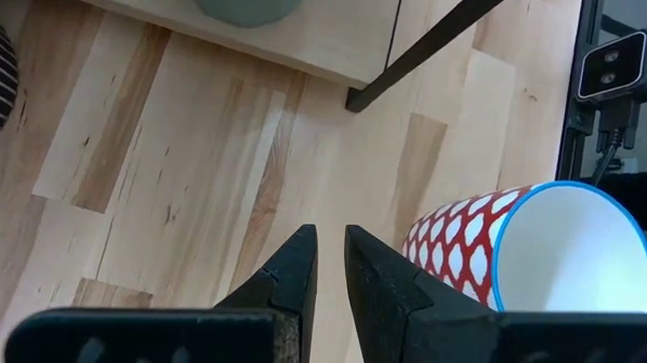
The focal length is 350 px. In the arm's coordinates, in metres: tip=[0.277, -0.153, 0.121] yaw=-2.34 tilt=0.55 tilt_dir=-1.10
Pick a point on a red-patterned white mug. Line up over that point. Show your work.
Red-patterned white mug: at (535, 246)
Going straight down, the gripper lands at: (280, 240)
Offset right in the image ~ 0.141 m
Offset up in the image ~ -0.004 m
Image right, in the arm's axes = (cos(yaw), sin(yaw)) = (cos(-2.34), sin(-2.34)) = (-0.696, -0.718)
Image up, in the arm's axes = (-sin(yaw), cos(yaw)) = (0.718, -0.696)
Move = offset right * image right + offset up * image up = 0.141 * (-0.696, -0.718) + (-0.004) * (0.718, -0.696) = (-0.101, -0.098) m
New position = tip + move = (0.277, -0.153) + (-0.101, -0.098) = (0.176, -0.251) m
Length of the move = sqrt((-0.101)**2 + (-0.098)**2) = 0.141 m
Lined up before moving (within 0.02 m)? 0.141 >= 0.02, so no
